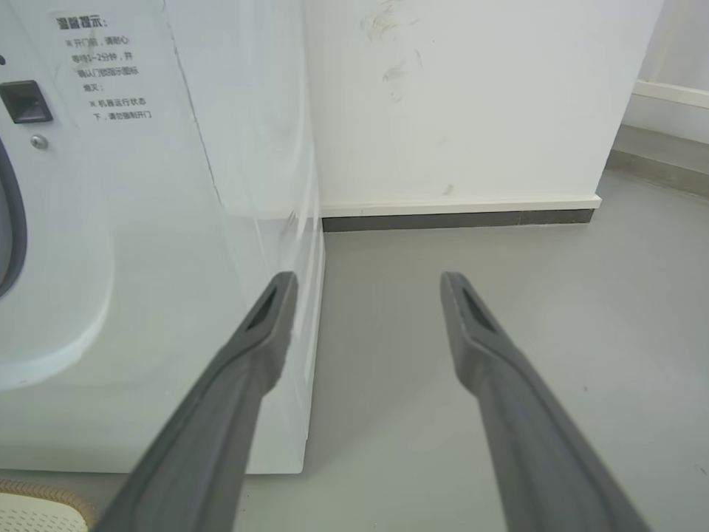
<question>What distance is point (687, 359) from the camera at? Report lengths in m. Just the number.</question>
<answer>0.595</answer>
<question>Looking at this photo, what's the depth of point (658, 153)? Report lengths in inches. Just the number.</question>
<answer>42.8</answer>
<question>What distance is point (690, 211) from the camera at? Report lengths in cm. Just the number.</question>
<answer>92.4</answer>
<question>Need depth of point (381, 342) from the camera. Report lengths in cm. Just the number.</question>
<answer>65.9</answer>
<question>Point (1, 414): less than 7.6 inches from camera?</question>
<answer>no</answer>
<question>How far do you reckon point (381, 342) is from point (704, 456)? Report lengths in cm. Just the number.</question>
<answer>49.4</answer>
